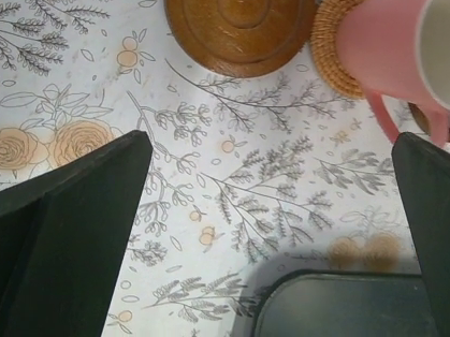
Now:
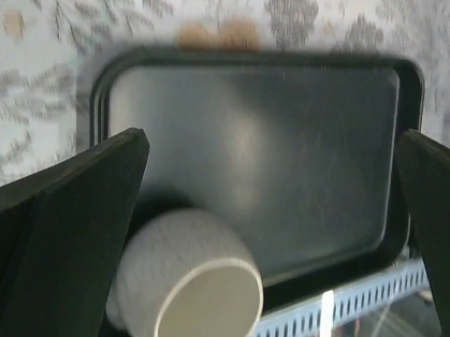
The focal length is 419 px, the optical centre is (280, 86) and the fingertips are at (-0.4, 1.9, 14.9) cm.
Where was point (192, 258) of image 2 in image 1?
out of view
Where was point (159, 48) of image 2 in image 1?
[318, 263]
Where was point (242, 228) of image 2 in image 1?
out of view
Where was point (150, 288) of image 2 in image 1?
out of view
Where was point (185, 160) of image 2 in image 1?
out of view
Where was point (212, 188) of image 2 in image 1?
out of view
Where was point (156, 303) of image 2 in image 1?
out of view
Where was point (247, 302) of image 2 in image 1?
out of view
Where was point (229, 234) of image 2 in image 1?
out of view
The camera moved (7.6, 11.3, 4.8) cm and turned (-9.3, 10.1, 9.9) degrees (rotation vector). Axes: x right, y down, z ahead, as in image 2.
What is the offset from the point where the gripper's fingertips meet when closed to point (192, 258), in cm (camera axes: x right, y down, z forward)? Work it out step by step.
Match in image 1: out of view, so can't triangulate
Depth ≈ 26.6 cm
Right of the camera = (x - centre x) * depth / focal length = (192 - 280) * 26.6 / 419 = -5.6 cm
Down from the camera = (y - centre y) * depth / focal length = (258 - 86) * 26.6 / 419 = 10.9 cm
From the fingertips = (right, down, depth) - fingertips = (-5.6, 10.9, 26.6) - (-0.4, 1.9, 14.9) = (-5.2, 9.0, 11.7) cm
Is that point where the fingertips would close? no
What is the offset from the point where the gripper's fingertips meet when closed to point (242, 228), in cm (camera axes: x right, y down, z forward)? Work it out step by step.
Match in image 1: out of view, so can't triangulate
Depth ≈ 38.0 cm
Right of the camera = (x - centre x) * depth / focal length = (242 - 280) * 38.0 / 419 = -3.4 cm
Down from the camera = (y - centre y) * depth / focal length = (228 - 86) * 38.0 / 419 = 12.9 cm
From the fingertips = (right, down, depth) - fingertips = (-3.4, 12.9, 38.0) - (-0.4, 1.9, 14.9) = (-3.0, 11.0, 23.1) cm
Is that point where the fingertips would close? no
